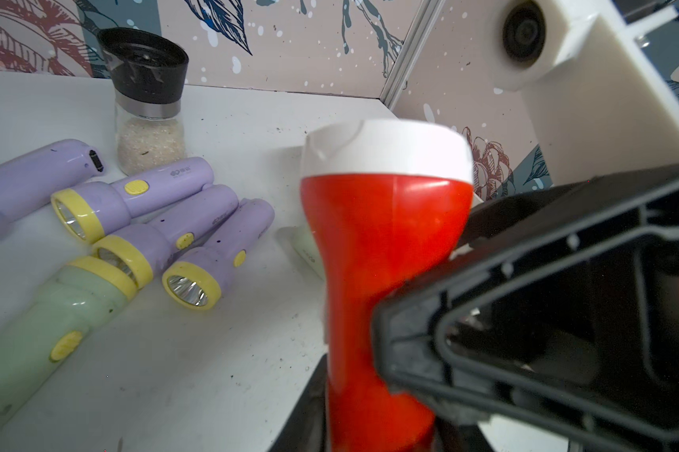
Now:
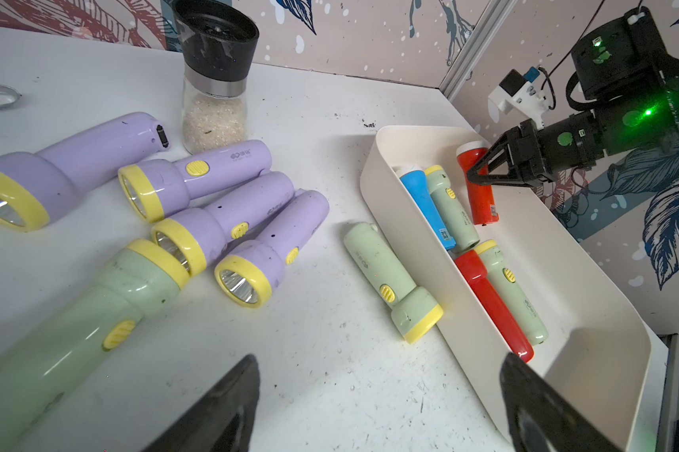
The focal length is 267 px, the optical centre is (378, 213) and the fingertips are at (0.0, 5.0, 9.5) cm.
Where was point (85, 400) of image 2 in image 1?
[37, 412]
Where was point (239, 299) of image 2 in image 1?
[189, 302]
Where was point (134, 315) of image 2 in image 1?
[81, 326]
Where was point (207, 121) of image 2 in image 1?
[143, 143]
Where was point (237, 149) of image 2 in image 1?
[176, 166]
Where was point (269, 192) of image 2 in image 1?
[212, 204]
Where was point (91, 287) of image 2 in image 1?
[33, 303]
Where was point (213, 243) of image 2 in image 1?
[159, 254]
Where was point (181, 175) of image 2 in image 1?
[120, 195]
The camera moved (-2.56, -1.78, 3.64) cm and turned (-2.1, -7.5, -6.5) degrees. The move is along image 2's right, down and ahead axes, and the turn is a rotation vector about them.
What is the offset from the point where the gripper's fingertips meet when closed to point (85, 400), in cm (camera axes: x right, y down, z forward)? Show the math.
Same point in image 1: (37, 412)
Lens distortion: small
Without the rotation = (37, 412) rotated by (2.1, 7.5, 6.5) degrees = (106, 340)
Shift in y = 340 - 400 = -60 px
Pixels from centre = 340 - 213 = 127 px
Depth = (focal length × move down - pixels from centre × move ahead) / shift = (267 × (-1.78) - 127 × 3.64) / (-60) = (-475.26 - 462.28) / (-60) = -937.54 / (-60) = 15.6 cm
Right of the camera ≈ -17.2 cm
Down from the camera ≈ 10.3 cm
From the fingertips = (right, down, depth) - fingertips = (-17.2, 10.3, 15.6) - (0.0, 5.0, 9.5) = (-17.2, 5.3, 6.1) cm
Would closing now pinch that exact spot? no
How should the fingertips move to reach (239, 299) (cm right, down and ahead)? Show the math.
Same point in image 1: (189, 302)
Lens distortion: small
Without the rotation = (189, 302) rotated by (2.1, 7.5, 6.5) degrees = (231, 267)
Shift in y = 267 - 299 = -32 px
Pixels from centre = 267 - 213 = 54 px
Depth = (focal length × move down - pixels from centre × move ahead) / shift = (267 × (-1.78) - 54 × 3.64) / (-32) = (-475.26 - 196.56) / (-32) = -671.82 / (-32) = 21.0 cm
Right of the camera ≈ -10.9 cm
Down from the camera ≈ 6.4 cm
From the fingertips = (right, down, depth) - fingertips = (-10.9, 6.4, 21.0) - (0.0, 5.0, 9.5) = (-10.9, 1.4, 11.5) cm
Would closing now pinch that exact spot? no
